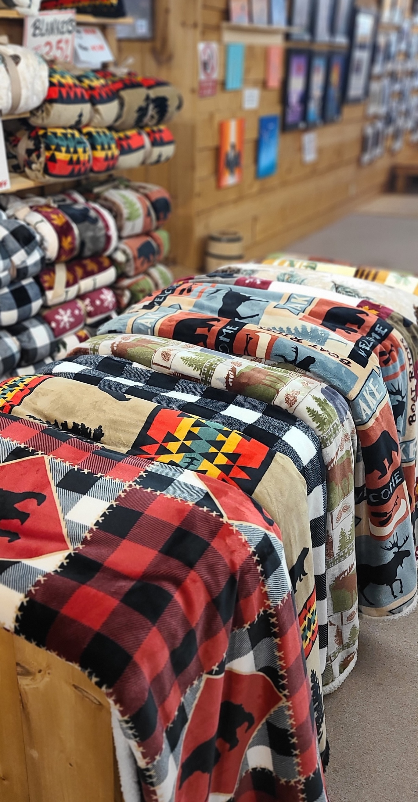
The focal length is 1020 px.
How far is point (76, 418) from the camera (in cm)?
329.1
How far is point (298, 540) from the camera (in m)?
3.16
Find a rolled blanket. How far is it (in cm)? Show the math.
Position in the image: (75, 278)
Edges: (42, 288), (114, 266)
Span in the image = sqrt((114 - 42)^2 + (288 - 266)^2) = 75 px
Actual span ≈ 35.5 cm
Distance = focal length * actual span / span in the image = 1020 * 35.5 / 75 = 482.8 cm
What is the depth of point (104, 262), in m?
5.00
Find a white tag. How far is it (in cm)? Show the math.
Position in the image: (50, 33)
Edges: (23, 24), (73, 42)
Span in the image = sqrt((73 - 23)^2 + (42 - 24)^2) = 53 px
Actual span ≈ 24.6 cm
Distance = focal length * actual span / span in the image = 1020 * 24.6 / 53 = 473.4 cm
